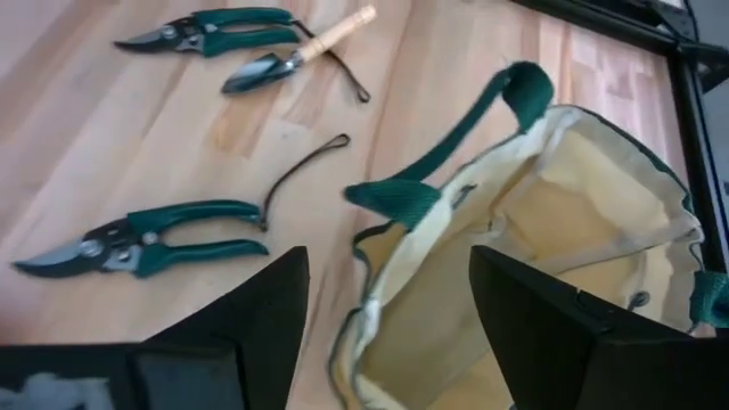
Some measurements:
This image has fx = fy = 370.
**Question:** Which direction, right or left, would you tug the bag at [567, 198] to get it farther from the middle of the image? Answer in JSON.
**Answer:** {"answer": "right"}

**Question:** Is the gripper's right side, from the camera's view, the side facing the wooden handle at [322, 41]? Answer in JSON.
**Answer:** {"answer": "no"}

